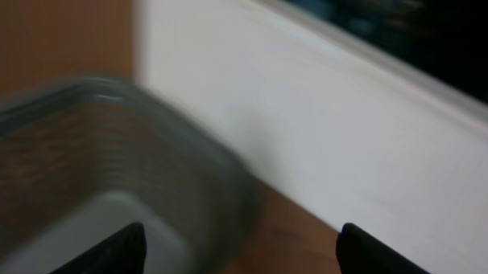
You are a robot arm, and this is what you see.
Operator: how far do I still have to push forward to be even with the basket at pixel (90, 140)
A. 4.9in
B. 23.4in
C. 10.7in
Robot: C
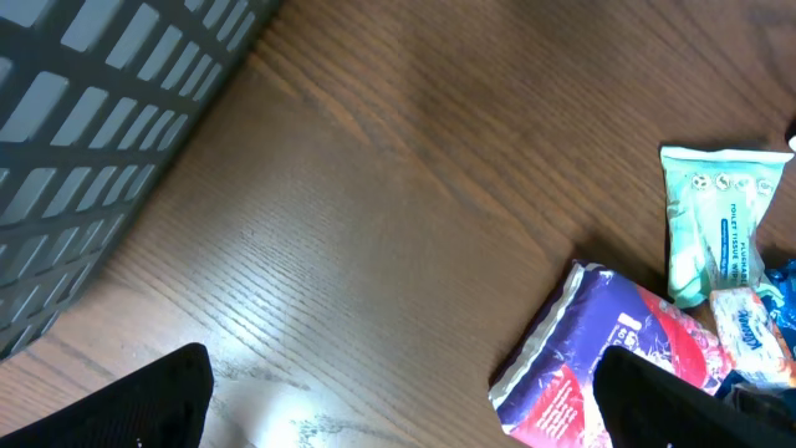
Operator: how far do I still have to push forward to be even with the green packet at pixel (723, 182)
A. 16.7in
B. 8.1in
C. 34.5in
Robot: B
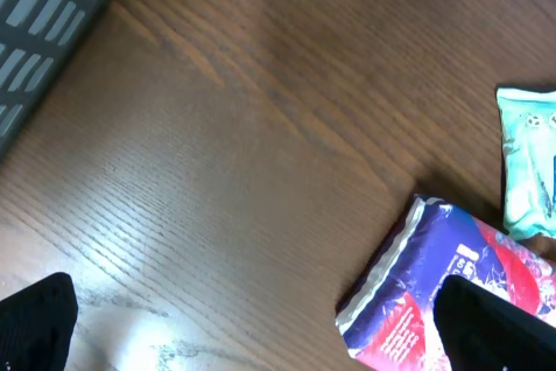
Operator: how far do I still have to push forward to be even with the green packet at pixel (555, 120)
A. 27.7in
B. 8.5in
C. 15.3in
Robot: B
